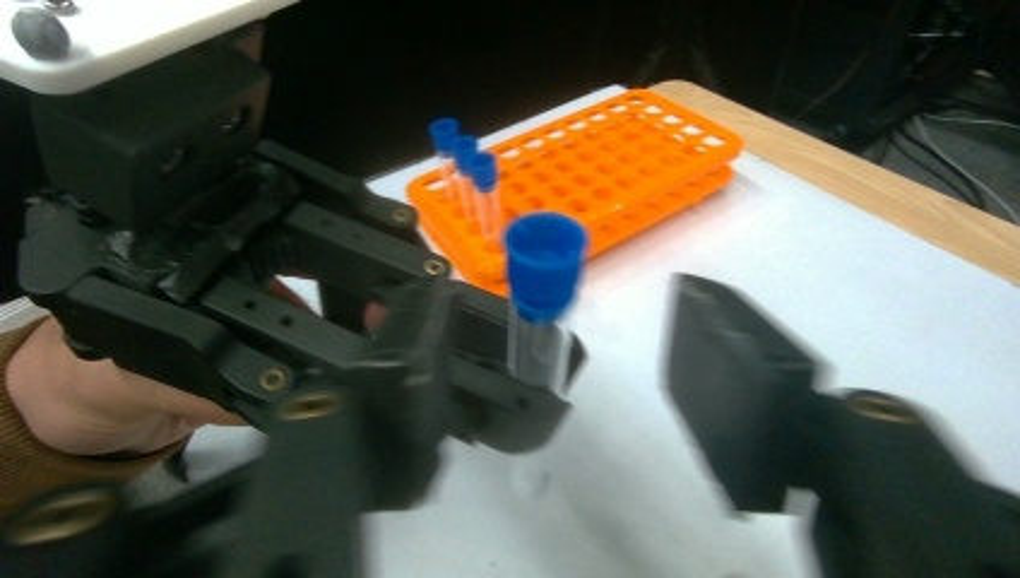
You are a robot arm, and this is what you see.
The distance between the lens and the blue cap at pixel x=547, y=237 is 10 centimetres.
The Euclidean distance from the blue cap at pixel x=547, y=237 to the orange rack at pixel x=621, y=162 measures 32 centimetres.
At full length, the blue cap at pixel x=547, y=237 measures close to 2 centimetres.
